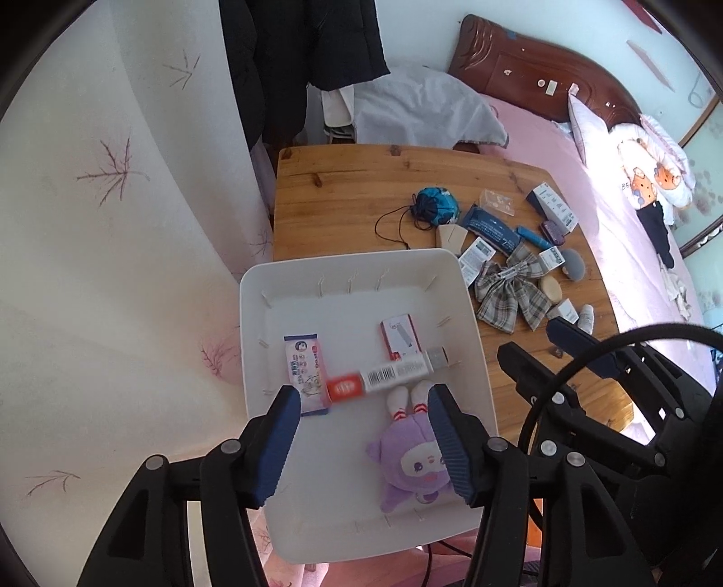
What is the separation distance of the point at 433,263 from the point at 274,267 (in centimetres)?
19.6

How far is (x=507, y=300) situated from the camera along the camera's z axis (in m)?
0.373

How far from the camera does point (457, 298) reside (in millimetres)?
322

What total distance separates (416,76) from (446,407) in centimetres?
97.3

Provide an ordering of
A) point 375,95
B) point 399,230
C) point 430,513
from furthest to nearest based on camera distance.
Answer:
point 375,95 → point 399,230 → point 430,513

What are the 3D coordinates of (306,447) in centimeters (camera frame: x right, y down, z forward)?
(-6.5, 17.1, 30.0)

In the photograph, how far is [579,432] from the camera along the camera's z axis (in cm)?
8.8

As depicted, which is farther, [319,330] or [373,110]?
[373,110]

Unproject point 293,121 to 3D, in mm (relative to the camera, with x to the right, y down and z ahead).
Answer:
(-161, -442, 547)

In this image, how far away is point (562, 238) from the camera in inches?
16.88

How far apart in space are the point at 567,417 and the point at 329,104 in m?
0.736

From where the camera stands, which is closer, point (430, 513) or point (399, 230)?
point (430, 513)

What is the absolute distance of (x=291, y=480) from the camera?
284 millimetres

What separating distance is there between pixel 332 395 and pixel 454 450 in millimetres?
249

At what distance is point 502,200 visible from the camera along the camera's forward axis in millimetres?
438

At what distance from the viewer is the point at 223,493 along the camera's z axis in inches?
2.14

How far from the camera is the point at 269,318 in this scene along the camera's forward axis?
0.345 m

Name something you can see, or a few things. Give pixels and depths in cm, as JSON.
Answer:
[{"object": "purple plush toy", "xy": [413, 461], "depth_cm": 24.2}, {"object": "pink packet", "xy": [305, 382], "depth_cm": 32.5}, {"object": "white bin", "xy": [352, 264], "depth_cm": 33.3}, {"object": "red-and-white box", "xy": [400, 337], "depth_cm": 35.9}]
